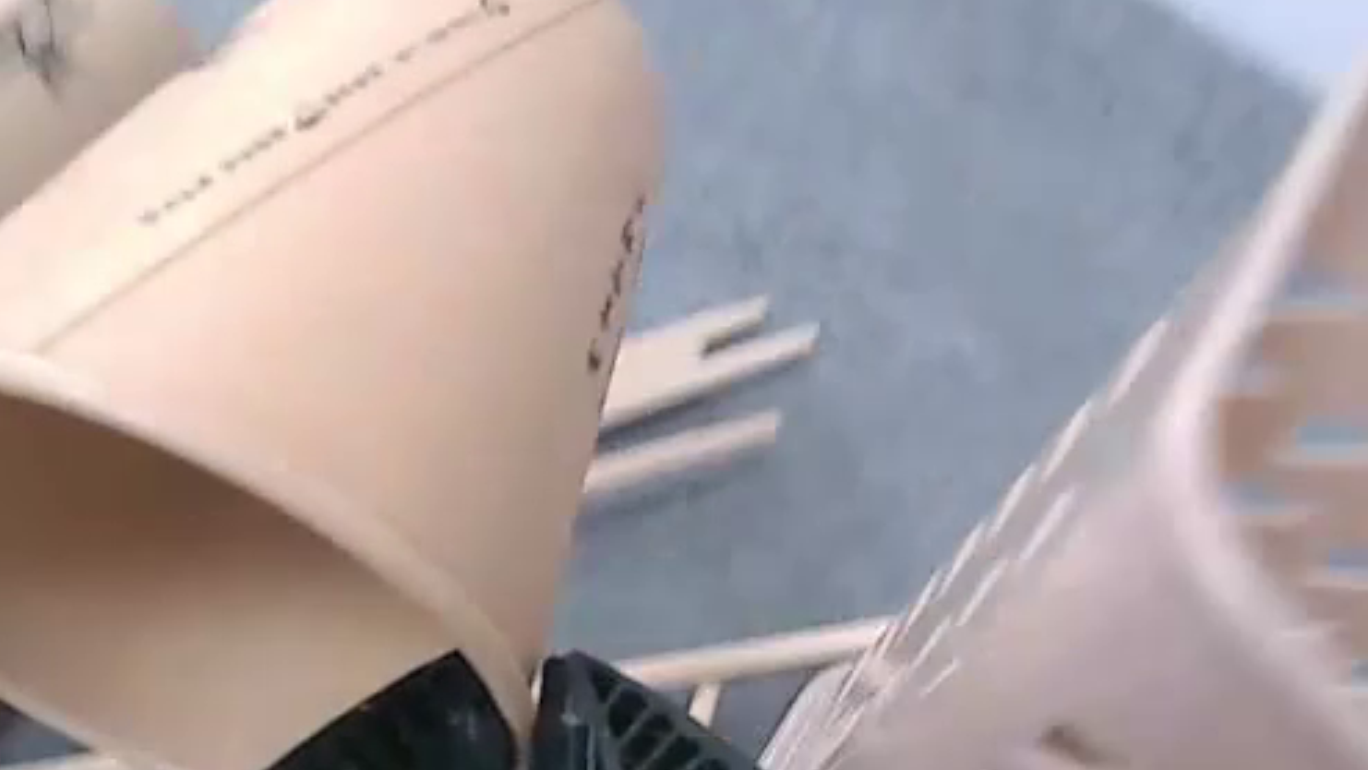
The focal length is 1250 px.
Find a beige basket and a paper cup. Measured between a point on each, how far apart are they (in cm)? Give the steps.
Beige basket: at (1161, 754), depth ≈ 10.9 cm
Paper cup: at (220, 450), depth ≈ 9.4 cm
Difference across the image ≈ 8.2 cm
Depth difference = 10.9 - 9.4 = 1.5 cm
Total distance = sqrt(difference across the image^2 + depth difference^2) = sqrt(8.2^2 + 1.5^2) = 8.3 cm
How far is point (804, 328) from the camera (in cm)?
29.6
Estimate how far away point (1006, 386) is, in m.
0.299
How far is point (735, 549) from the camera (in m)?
0.265
